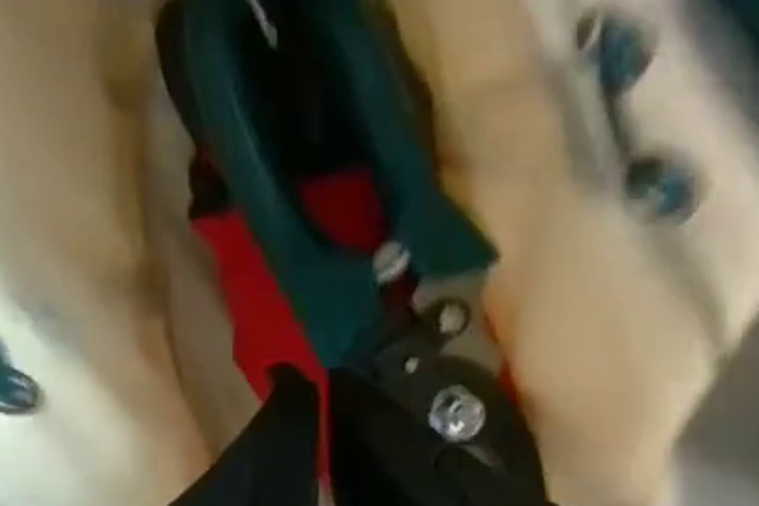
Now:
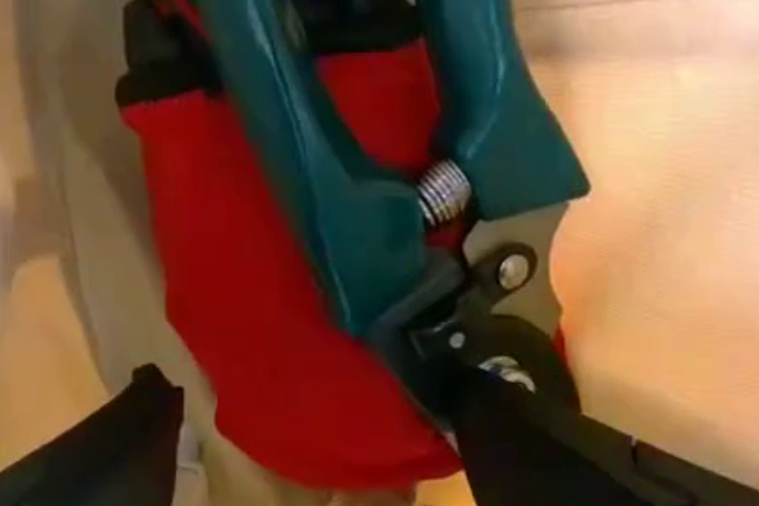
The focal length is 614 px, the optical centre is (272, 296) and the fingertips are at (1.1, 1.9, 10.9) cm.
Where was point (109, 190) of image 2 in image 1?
[198, 270]
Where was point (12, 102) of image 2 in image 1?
[133, 214]
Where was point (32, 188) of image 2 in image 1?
[148, 267]
